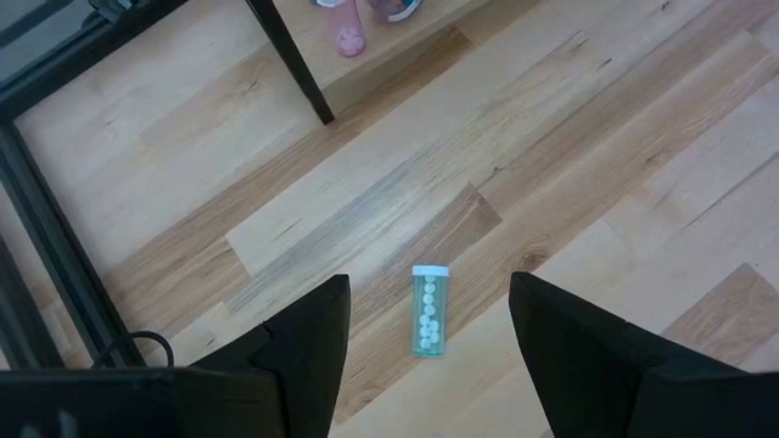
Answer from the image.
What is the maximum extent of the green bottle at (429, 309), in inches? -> 2.6 in
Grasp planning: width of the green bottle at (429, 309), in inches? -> 1.0 in
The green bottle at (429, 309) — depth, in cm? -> 28.4 cm
